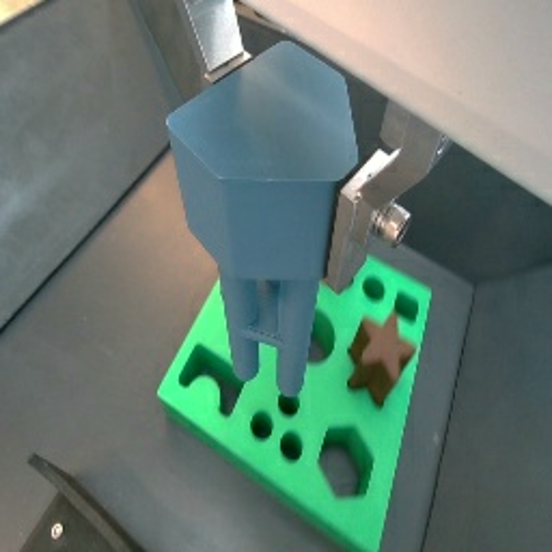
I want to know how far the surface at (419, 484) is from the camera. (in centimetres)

35.3

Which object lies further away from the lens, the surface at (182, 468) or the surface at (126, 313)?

surface at (126, 313)

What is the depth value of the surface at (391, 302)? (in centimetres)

39.0

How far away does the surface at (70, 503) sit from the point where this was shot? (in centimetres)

32.4

